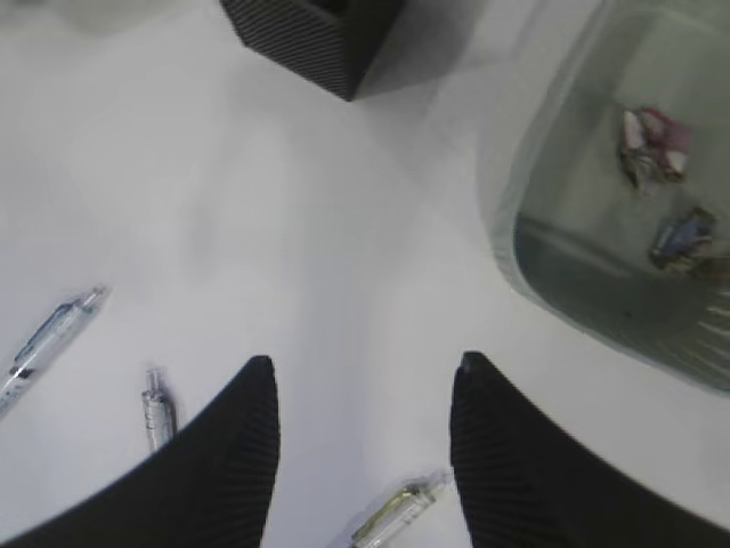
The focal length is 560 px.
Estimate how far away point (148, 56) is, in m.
0.32
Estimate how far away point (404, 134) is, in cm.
31.8
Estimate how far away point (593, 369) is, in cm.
31.3
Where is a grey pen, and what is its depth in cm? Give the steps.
Pixel: (161, 425)
Edges: (144, 411), (173, 408)
Span in the image = sqrt((173 - 144)**2 + (411 - 408)**2) = 29 px
Actual span ~ 1.5 cm
Distance from the camera = focal length * actual span / span in the image = 560 * 1.5 / 29 = 29.0 cm
